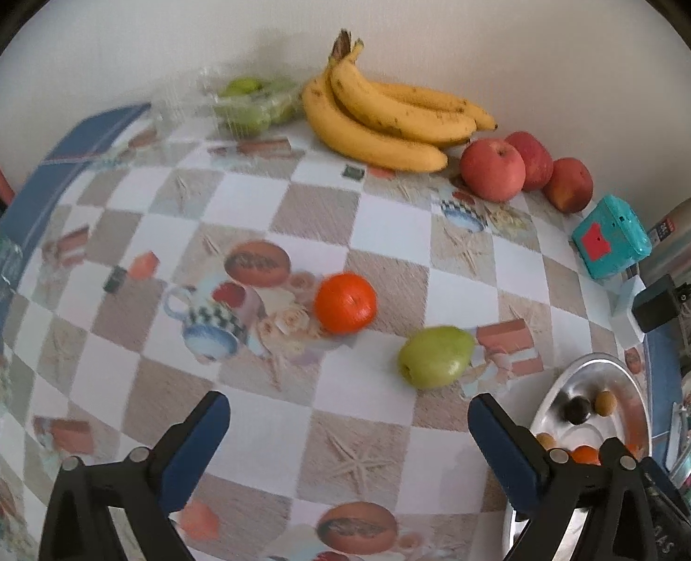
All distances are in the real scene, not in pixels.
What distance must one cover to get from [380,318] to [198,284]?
14.1 cm

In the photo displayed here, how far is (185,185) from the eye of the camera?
0.245 meters

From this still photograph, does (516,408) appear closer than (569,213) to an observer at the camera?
Yes

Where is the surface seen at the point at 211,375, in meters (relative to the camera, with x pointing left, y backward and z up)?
(0.091, -0.171, -0.062)

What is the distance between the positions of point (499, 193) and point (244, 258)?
25.5cm

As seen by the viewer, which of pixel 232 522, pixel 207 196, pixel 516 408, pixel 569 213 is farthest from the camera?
pixel 569 213

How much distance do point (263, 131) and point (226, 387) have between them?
27.1cm

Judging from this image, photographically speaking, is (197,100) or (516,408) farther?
(197,100)

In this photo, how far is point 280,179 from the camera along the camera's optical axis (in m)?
0.258

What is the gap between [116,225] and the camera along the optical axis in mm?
217

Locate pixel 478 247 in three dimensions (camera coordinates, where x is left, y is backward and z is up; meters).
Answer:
(-0.123, -0.247, 0.033)

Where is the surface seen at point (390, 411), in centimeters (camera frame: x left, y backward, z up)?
(-3.0, -17.3, -8.6)

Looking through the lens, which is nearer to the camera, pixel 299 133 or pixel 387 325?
pixel 387 325

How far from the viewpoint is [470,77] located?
282 mm

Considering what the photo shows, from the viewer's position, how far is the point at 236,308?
196 mm

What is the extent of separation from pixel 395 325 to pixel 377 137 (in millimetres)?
187

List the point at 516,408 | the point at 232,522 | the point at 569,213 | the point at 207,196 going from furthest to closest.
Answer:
the point at 569,213 → the point at 207,196 → the point at 516,408 → the point at 232,522

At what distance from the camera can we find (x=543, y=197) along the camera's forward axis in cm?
31.9

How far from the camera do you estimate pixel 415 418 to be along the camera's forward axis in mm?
172

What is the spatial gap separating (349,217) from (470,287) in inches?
4.65

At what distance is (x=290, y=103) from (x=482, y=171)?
0.215 m

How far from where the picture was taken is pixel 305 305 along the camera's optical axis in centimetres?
20.3

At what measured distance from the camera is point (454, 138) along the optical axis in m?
0.256
